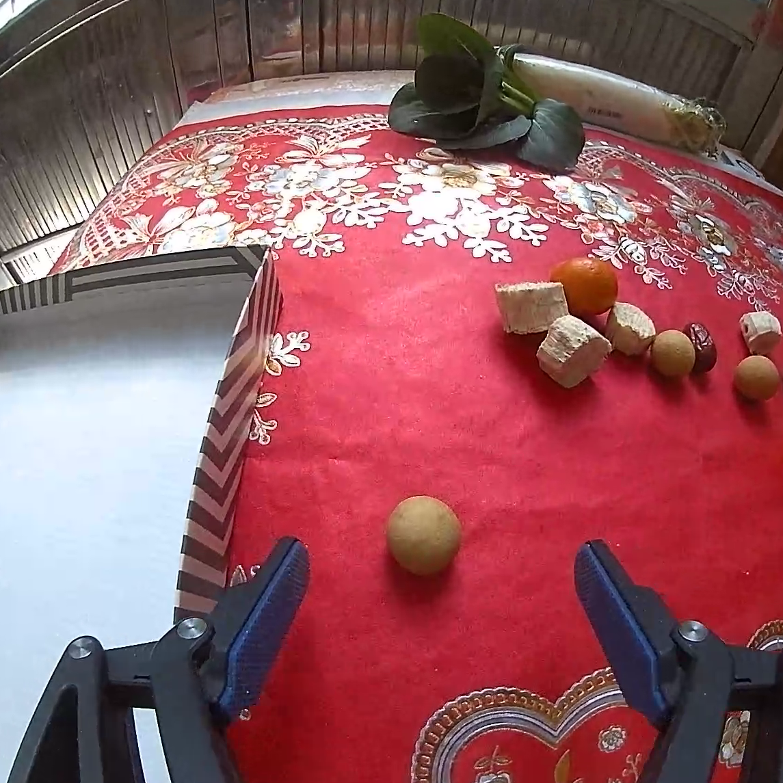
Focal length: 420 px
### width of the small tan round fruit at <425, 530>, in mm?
23mm

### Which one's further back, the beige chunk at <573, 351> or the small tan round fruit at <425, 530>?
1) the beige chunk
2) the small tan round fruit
1)

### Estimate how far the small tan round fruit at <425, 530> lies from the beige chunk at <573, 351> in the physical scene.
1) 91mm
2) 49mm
1)

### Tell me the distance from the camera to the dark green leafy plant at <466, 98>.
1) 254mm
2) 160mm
1)

